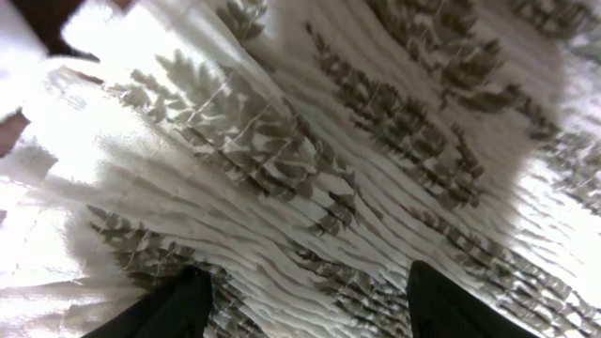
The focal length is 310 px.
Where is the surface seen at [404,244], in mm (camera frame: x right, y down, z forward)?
(34, 26, 103)

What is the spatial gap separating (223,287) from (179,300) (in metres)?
0.021

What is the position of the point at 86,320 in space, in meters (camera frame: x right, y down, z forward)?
(-0.063, 0.044, 0.088)

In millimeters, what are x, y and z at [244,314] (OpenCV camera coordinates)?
(-19, 47, 99)

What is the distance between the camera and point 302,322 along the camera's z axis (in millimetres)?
102

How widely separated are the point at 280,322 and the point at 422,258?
0.054 meters

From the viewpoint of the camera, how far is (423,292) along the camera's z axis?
82mm

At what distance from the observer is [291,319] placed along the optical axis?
3.99 inches

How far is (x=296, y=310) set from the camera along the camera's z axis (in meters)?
0.101

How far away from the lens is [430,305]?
0.078 meters

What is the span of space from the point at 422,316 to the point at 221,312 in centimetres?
6.1

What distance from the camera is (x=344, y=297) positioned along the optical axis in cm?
10.5

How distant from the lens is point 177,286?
75 millimetres

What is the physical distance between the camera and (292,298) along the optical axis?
0.100 metres

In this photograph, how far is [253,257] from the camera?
94 millimetres
